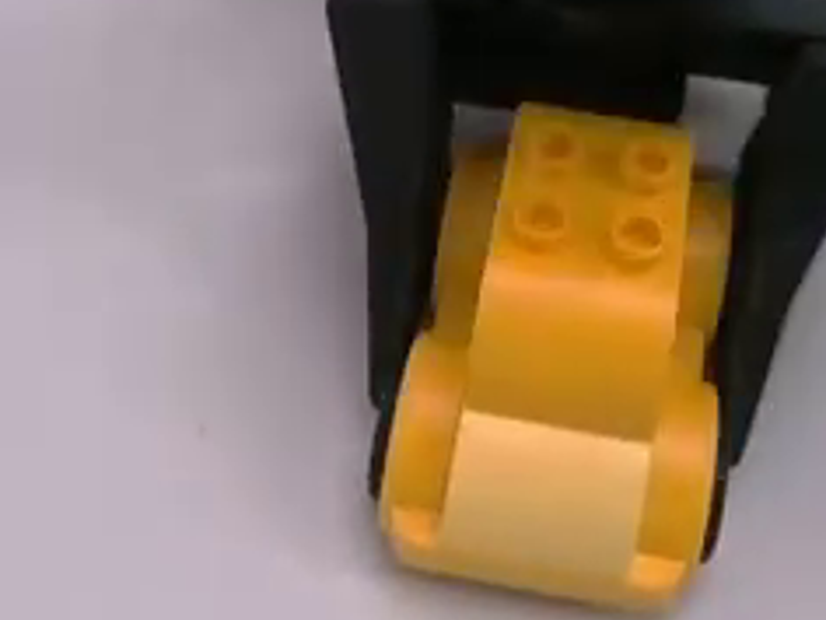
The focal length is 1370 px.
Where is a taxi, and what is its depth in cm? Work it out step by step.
Pixel: (551, 355)
Edges: (527, 590), (622, 116)
Size in pixels = √((622 - 527)² + (590 - 116)²) = 483 px
Real size ≈ 8.6 cm
Distance = focal length · real size / size in pixels = 1370 · 8.6 / 483 = 24.4 cm
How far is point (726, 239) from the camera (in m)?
0.250
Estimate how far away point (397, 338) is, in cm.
25.2
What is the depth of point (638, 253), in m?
0.232
